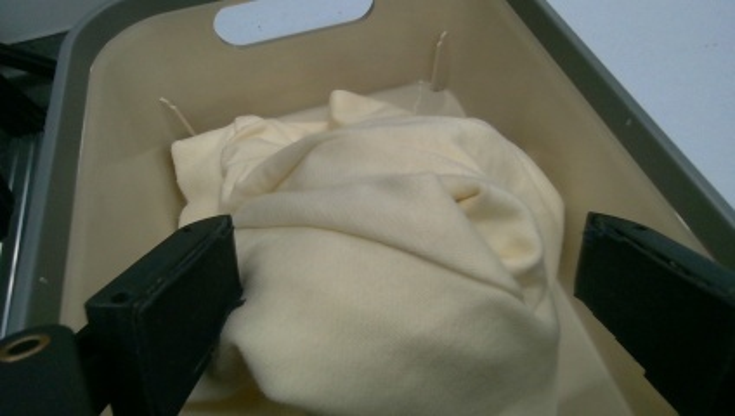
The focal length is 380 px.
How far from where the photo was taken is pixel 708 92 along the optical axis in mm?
242

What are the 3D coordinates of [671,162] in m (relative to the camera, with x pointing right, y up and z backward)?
(0.093, 0.014, -0.114)

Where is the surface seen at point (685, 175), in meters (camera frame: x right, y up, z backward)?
(0.095, 0.010, -0.111)

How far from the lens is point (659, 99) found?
24.2 cm

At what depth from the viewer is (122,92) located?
17.1cm

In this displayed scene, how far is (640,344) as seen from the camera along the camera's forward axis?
0.248 ft

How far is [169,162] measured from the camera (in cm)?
20.6

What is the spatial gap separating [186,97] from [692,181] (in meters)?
0.224

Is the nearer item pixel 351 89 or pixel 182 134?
pixel 182 134

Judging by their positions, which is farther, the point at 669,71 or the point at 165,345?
the point at 669,71

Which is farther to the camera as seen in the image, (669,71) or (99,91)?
(669,71)

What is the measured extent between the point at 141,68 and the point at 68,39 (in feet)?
0.105

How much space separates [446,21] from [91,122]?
0.591 feet

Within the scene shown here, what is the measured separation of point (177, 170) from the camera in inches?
7.88

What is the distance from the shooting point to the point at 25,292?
97mm

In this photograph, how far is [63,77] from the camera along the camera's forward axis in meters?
0.140

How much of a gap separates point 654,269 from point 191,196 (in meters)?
0.196
